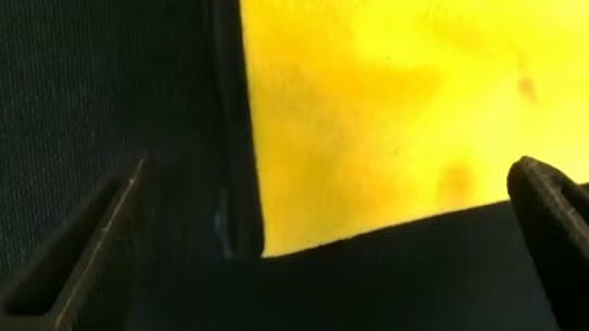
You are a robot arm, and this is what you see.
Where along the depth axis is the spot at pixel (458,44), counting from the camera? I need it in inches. 6.8
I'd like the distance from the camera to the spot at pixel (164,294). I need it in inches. 6.5
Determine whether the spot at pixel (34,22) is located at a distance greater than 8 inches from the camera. no
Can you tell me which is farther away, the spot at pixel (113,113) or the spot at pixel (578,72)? spot at pixel (578,72)
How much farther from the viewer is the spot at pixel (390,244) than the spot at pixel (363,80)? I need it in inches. 1.1
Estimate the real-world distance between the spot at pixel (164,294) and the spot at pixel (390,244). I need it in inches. 3.6
